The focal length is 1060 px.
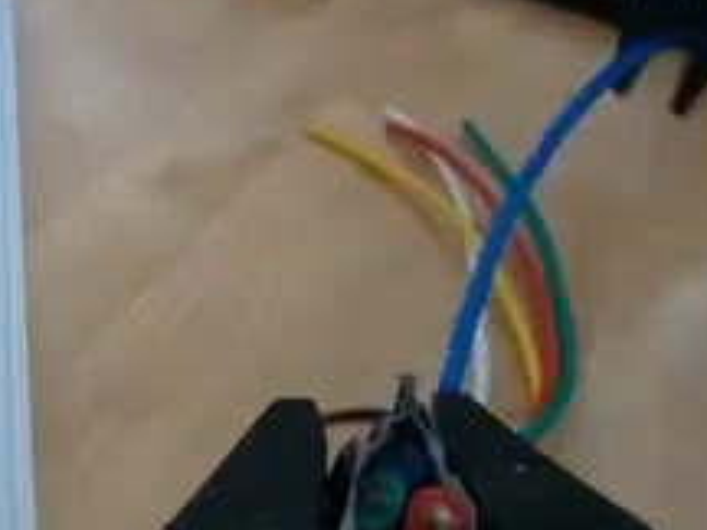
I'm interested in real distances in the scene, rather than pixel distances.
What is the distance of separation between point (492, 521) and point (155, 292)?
24.4 centimetres

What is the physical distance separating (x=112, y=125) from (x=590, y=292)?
18.2 centimetres

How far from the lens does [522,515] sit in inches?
3.14

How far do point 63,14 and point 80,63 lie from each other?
0.150 ft

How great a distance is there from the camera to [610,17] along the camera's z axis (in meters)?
0.59

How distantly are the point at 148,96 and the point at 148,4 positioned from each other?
0.09 metres

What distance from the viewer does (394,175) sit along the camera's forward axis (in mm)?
399

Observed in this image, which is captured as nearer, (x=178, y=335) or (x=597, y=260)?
(x=178, y=335)

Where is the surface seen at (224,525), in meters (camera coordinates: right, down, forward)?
(-0.010, 0.019, 0.077)

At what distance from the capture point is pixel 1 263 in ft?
1.01

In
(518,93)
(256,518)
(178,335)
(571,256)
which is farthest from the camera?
(518,93)

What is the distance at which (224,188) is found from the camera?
0.37m

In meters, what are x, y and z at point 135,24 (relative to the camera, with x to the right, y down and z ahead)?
(-0.096, -0.106, 0.461)

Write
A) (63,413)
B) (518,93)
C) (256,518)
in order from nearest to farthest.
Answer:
(256,518)
(63,413)
(518,93)

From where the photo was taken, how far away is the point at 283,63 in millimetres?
461

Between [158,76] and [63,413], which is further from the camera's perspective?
[158,76]

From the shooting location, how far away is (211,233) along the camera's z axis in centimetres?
34.5

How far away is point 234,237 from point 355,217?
0.05 metres

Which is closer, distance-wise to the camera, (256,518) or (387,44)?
(256,518)

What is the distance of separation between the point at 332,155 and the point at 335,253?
0.215 ft

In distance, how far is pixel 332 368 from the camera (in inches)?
12.01

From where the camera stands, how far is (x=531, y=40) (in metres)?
0.55

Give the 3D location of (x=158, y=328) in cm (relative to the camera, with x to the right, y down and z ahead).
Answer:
(-5.6, 1.8, 30.2)
